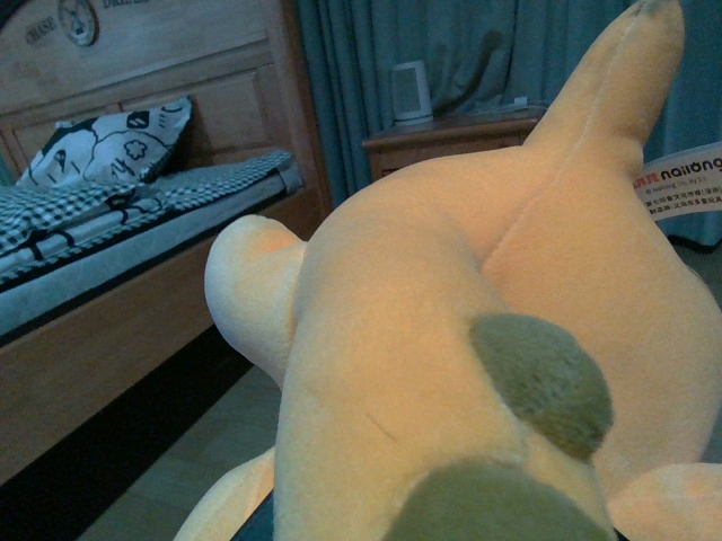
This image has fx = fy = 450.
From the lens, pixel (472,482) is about 2.8 inches away.
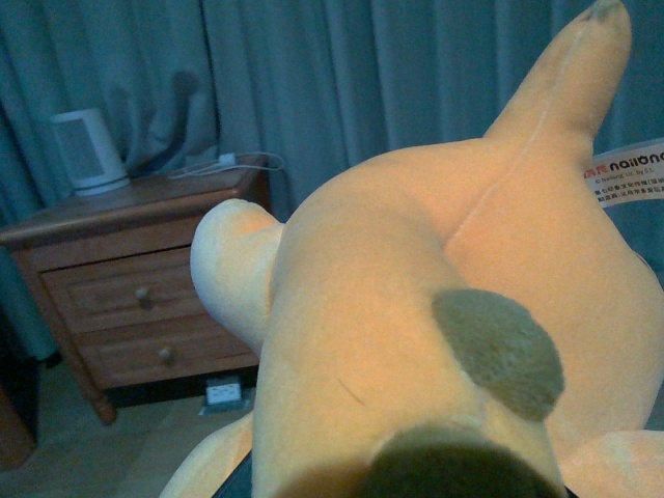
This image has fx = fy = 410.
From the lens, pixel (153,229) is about 32.3 inches away.
